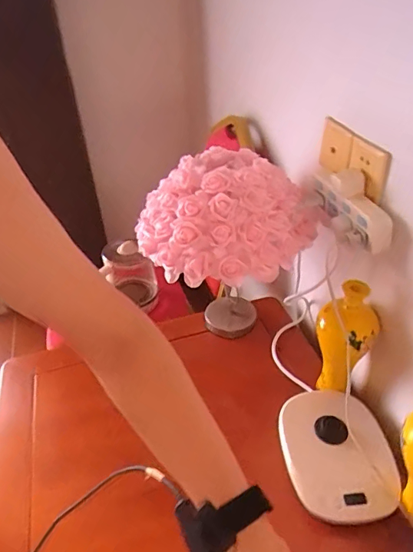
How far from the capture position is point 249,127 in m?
1.004

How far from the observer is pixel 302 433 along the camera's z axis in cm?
72.2

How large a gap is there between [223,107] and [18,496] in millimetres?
1099

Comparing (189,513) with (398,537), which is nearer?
(189,513)

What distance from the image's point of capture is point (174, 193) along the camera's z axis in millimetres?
747

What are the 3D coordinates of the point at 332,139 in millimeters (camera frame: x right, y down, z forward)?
(211, -227, 720)

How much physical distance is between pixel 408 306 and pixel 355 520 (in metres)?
0.325

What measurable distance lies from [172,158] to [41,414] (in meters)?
1.074

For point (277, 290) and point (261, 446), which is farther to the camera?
point (277, 290)

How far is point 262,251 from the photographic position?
714mm

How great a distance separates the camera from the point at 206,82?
1.279 m

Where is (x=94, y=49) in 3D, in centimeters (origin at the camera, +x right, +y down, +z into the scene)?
(-40.9, -82.8, 158.1)

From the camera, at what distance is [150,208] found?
79.2cm

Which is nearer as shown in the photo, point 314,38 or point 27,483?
point 314,38

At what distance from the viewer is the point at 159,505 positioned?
64.4cm

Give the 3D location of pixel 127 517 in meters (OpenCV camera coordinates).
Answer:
(-0.118, 0.362, 0.647)

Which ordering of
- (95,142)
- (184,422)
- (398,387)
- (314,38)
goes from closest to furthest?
(184,422) < (314,38) < (398,387) < (95,142)

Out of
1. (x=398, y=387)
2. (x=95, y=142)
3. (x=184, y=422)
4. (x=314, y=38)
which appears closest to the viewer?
(x=184, y=422)

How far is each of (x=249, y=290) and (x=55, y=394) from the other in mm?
505

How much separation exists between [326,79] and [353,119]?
8.1 centimetres

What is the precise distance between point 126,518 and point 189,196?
510 millimetres

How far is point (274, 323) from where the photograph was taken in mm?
1001

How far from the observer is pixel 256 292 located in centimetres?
107.8
